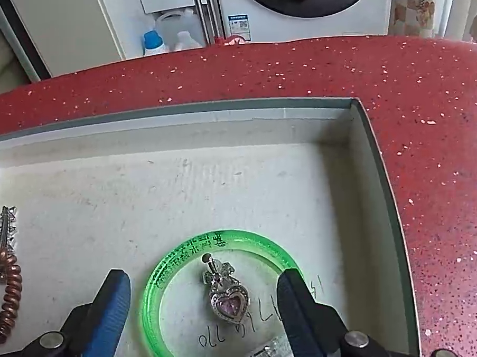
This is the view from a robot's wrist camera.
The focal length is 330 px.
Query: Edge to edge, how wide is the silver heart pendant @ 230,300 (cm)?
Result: 1.6 cm
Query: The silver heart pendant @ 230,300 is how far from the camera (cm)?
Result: 14.5 cm
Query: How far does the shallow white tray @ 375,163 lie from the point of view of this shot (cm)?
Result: 14.3 cm
